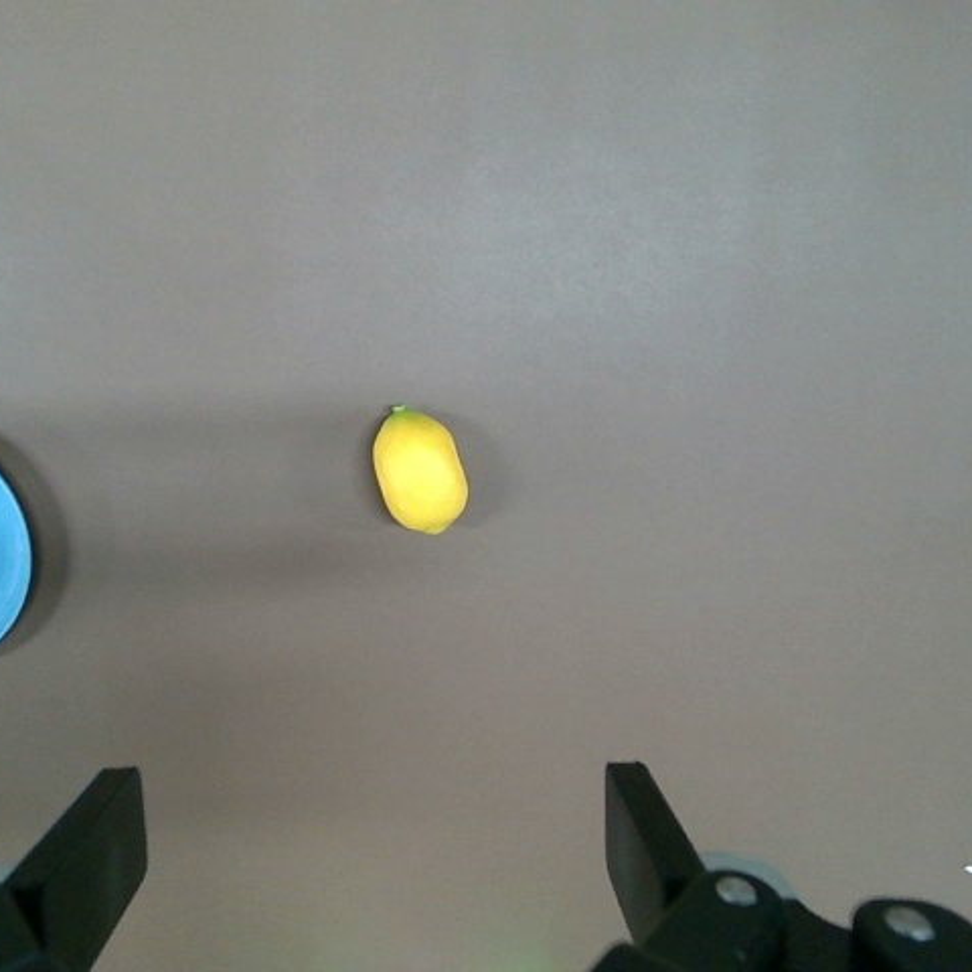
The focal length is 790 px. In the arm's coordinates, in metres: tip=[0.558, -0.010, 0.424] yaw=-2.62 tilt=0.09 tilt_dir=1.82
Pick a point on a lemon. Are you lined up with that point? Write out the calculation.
Lemon: pixel (416, 456)
Going straight down, the gripper lands at: (419, 468)
Gap right in the picture ~ -0.002 m
Gap up in the picture ~ 0.008 m
Picture right, in the arm's axes = (cos(yaw), sin(yaw)) = (cos(-2.62), sin(-2.62)) = (-0.867, -0.498)
Picture up, in the arm's axes = (-sin(yaw), cos(yaw)) = (0.498, -0.867)
Move = gap right * picture right + gap up * picture up = -0.002 * (-0.867, -0.498) + 0.008 * (0.498, -0.867) = (0.006, -0.006) m
Target = tip + move = (0.558, -0.010) + (0.006, -0.006) = (0.564, -0.016) m
Distance to move = sqrt(0.006**2 + (-0.006)**2) = 0.008 m
Lined up (within 0.02 m)? 0.008 < 0.02, so yes
